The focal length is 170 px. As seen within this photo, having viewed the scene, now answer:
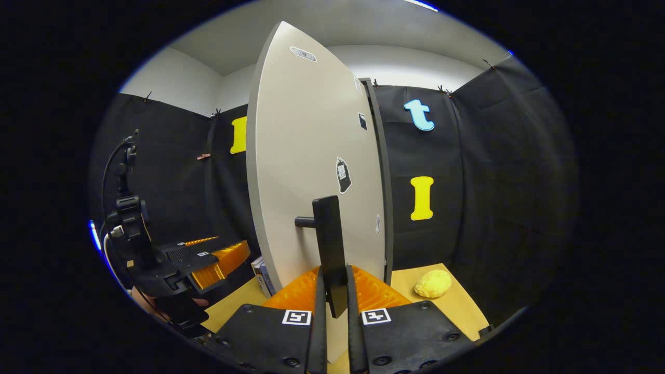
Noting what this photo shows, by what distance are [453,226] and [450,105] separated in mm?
1075

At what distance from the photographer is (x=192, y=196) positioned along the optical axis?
759 millimetres

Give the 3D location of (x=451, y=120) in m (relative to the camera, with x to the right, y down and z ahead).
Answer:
(0.900, -0.611, 0.920)

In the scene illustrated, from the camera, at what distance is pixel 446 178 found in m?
0.97

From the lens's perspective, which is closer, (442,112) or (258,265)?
(258,265)

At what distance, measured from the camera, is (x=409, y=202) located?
1023 millimetres

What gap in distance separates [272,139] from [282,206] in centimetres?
6.3

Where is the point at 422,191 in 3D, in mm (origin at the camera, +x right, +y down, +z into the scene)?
(600, 7, 1005)

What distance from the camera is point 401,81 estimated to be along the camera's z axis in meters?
1.00

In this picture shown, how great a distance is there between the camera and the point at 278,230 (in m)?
0.12

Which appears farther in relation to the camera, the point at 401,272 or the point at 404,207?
the point at 404,207

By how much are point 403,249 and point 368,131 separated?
1.04 metres

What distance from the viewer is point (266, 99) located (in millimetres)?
116

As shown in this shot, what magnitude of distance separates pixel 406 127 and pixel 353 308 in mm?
1178

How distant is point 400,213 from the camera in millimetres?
1034

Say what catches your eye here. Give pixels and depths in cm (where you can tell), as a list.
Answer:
- door (317,171): 17.2 cm
- tan table (462,301)

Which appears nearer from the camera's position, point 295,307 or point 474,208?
point 295,307

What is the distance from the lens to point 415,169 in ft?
3.28
